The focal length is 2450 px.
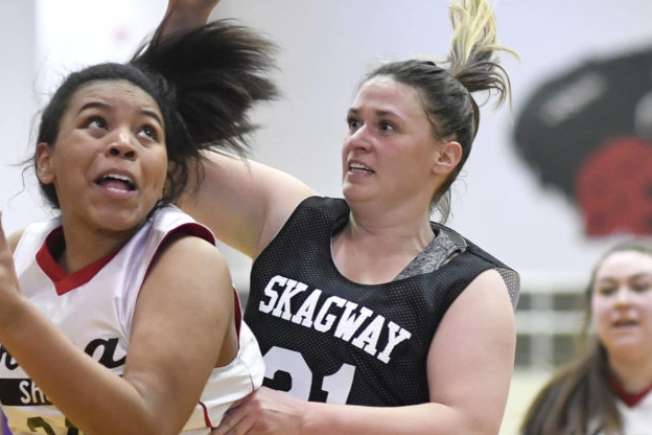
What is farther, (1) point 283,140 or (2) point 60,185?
(1) point 283,140

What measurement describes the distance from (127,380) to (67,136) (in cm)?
63

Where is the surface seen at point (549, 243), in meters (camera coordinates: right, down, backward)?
(1.99, 0.23, -21.92)

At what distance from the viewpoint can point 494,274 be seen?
5.06 meters

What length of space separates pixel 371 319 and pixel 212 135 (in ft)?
1.69

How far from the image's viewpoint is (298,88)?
22.3 meters

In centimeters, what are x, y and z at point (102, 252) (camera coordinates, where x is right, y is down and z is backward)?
(-38, 6, -420)

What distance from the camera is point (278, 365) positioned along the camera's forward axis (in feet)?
16.4

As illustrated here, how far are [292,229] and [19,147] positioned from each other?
673 inches

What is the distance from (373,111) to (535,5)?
17279mm

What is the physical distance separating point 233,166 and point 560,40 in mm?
16891

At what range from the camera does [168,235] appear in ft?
13.2

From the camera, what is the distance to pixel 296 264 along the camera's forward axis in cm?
523

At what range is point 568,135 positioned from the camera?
21.9m

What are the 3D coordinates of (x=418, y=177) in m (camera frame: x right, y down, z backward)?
(0.19, -0.08, -5.15)

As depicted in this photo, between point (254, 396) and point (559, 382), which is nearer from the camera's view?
point (254, 396)

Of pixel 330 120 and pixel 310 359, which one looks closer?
pixel 310 359

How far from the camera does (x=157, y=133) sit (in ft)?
13.9

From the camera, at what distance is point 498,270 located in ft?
16.9

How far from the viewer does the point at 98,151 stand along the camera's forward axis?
13.2 ft

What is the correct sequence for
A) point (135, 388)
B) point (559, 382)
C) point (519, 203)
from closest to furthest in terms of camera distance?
1. point (135, 388)
2. point (559, 382)
3. point (519, 203)

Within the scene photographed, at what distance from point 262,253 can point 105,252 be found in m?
1.18

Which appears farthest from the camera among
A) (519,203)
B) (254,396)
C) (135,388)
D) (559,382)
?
(519,203)
